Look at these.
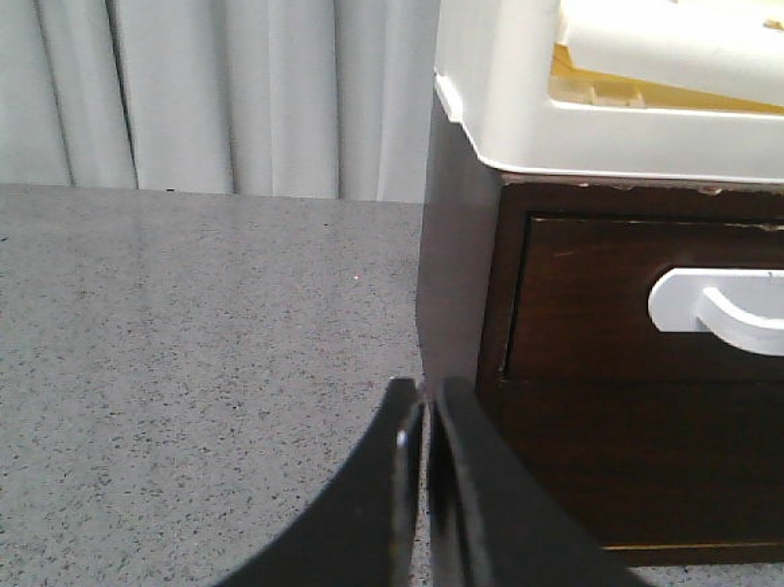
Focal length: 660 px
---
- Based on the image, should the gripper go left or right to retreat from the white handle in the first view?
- left
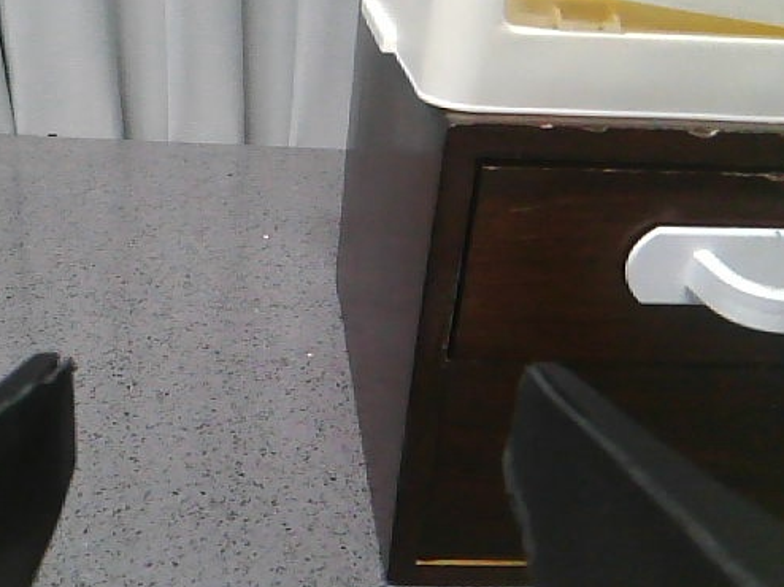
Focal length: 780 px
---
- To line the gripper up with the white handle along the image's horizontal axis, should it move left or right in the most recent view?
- right
